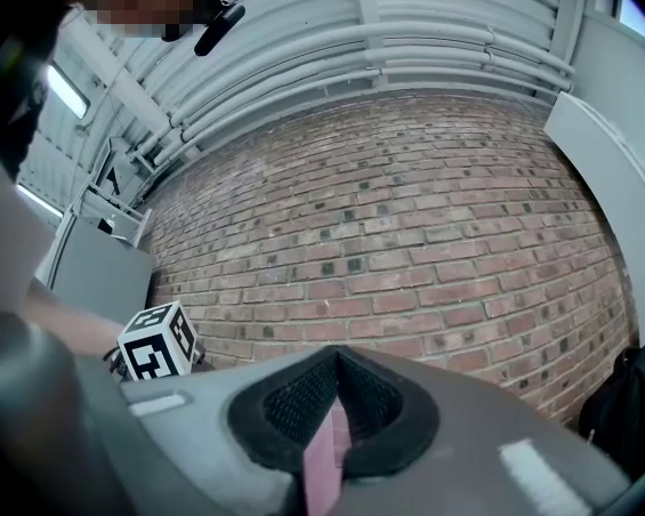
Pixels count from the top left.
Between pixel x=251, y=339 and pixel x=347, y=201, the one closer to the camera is pixel x=251, y=339.
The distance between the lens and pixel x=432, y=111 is 0.652 metres.
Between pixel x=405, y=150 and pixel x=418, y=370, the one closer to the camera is pixel x=418, y=370.
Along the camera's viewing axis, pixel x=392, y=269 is 0.445 metres out.
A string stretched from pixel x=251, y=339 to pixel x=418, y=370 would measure 0.546 metres.
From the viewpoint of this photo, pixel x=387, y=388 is 0.060 metres away.
